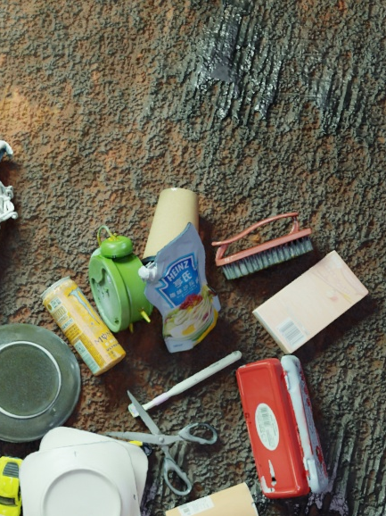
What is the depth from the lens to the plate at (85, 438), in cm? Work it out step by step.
Edges: (43, 437), (144, 489)
Physical size parallel to the image plane ≈ 16.3 cm
Apparent size = sqrt((144 - 43)^2 + (489 - 437)^2) = 114 px
Focal length ≈ 820 px
Distance from the camera = focal length * physical size / apparent size = 820 * 16.3 / 114 = 117.2 cm
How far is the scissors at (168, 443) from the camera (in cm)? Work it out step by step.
Edges: (127, 392), (218, 438)
Physical size parallel to the image plane ≈ 14.8 cm
Apparent size = sqrt((218 - 127)^2 + (438 - 392)^2) = 102 px
Distance from the camera = focal length * physical size / apparent size = 820 * 14.8 / 102 = 119.0 cm
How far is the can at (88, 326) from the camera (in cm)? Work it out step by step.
Edges: (52, 284), (112, 367)
Physical size parallel to the image plane ≈ 15.1 cm
Apparent size = sqrt((112 - 52)^2 + (367 - 284)^2) = 102 px
Distance from the camera = focal length * physical size / apparent size = 820 * 15.1 / 102 = 121.4 cm
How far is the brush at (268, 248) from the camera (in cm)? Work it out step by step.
Edges: (215, 263), (311, 229)
Physical size parallel to the image plane ≈ 15.3 cm
Apparent size = sqrt((311 - 215)^2 + (263 - 229)^2) = 102 px
Distance from the camera = focal length * physical size / apparent size = 820 * 15.3 / 102 = 123.0 cm
